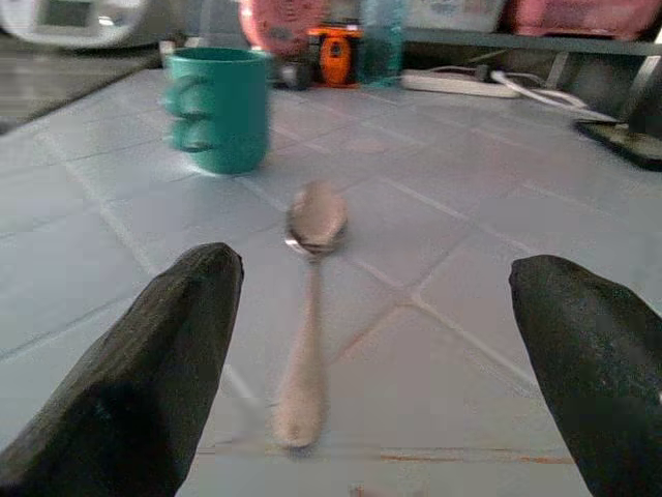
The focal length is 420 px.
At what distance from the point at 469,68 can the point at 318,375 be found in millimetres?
685

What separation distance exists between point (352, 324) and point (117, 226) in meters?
0.172

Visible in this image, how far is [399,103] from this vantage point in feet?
1.978

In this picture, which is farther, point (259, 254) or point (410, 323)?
point (259, 254)

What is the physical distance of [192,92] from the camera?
0.302 metres

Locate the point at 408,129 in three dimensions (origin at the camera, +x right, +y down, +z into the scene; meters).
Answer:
(0.092, -0.133, 0.493)

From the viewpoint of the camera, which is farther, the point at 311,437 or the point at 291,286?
the point at 291,286

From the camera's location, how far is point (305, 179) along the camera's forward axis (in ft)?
1.160

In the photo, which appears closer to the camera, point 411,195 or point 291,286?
point 291,286

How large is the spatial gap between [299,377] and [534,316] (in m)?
0.116

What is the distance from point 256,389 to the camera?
0.573 ft

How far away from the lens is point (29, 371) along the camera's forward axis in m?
0.176

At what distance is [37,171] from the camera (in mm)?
341

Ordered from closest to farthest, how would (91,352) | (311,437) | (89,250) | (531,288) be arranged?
(91,352) → (531,288) → (311,437) → (89,250)

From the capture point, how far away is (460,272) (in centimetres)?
25.5

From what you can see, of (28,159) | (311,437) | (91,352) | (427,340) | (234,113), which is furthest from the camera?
(28,159)

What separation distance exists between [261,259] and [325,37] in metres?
0.501

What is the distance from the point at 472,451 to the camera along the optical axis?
0.517ft

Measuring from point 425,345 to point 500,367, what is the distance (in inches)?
1.38

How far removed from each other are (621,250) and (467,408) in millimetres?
198

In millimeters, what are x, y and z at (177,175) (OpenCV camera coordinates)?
(-126, -56, 345)

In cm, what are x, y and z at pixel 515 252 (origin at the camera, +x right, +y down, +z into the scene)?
(12.4, 0.6, 27.9)

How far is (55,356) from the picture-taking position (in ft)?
0.601
